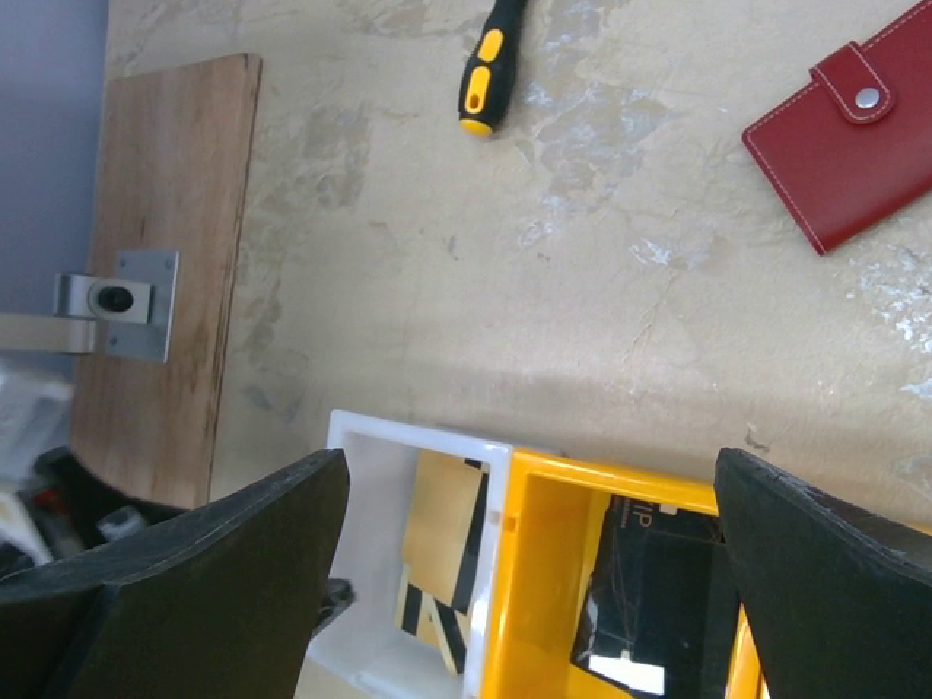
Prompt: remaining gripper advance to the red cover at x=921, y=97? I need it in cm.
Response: About 18.7 centimeters.

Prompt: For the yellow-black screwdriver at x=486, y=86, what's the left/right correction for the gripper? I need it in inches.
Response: I'd say 1.1 inches left.

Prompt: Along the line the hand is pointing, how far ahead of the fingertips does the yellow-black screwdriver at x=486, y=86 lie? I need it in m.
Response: 0.301 meters in the pointing direction.

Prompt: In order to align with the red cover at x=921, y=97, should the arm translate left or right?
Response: My answer: right.

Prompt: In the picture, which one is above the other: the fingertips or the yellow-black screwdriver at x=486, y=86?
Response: In the picture, the yellow-black screwdriver at x=486, y=86 is above the fingertips.

